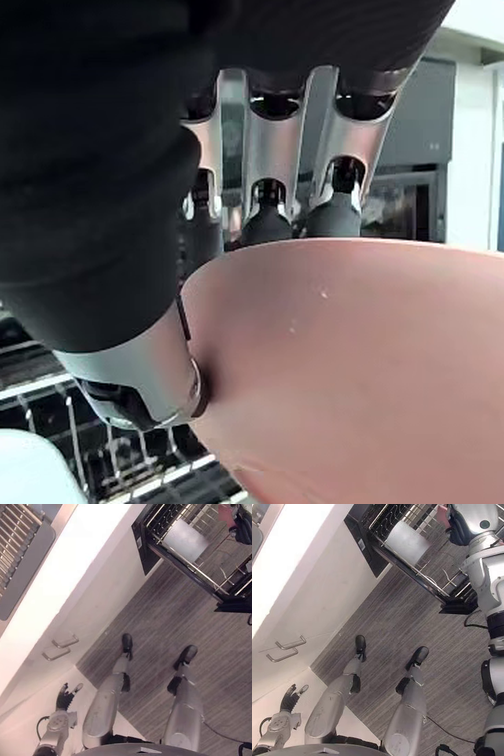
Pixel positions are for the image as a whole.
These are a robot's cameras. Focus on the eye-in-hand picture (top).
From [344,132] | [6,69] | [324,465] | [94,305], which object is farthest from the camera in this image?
[344,132]

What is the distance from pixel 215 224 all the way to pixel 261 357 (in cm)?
7.1

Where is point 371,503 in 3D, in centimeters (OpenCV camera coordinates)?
(2.5, 5.3, 8.5)

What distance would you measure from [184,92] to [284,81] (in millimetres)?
79

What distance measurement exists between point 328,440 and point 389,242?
4.6cm

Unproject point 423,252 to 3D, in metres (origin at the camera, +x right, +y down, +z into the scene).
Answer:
(0.031, 0.000, 0.081)

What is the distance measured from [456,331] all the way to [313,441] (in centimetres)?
3.9

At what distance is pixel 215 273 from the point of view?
0.355 feet

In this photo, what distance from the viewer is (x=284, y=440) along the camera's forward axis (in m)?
0.097

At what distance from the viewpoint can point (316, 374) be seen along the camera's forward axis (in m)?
0.093

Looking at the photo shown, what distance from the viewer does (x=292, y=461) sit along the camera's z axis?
0.312 feet

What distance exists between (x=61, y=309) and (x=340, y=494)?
71mm

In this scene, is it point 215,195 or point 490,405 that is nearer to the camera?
point 490,405

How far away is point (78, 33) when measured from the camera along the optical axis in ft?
0.150

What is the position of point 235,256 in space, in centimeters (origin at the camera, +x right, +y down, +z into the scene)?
(-0.4, 0.1, 10.6)

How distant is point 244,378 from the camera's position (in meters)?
0.100

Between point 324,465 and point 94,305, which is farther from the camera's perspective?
point 324,465

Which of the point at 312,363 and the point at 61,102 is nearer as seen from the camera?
the point at 61,102

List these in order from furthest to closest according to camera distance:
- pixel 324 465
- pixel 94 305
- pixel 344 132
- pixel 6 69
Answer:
1. pixel 344 132
2. pixel 324 465
3. pixel 94 305
4. pixel 6 69

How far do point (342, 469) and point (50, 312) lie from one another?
0.070 m

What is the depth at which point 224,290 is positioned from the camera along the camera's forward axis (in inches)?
4.11

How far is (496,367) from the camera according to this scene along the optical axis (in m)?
0.078

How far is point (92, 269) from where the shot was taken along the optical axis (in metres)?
0.061
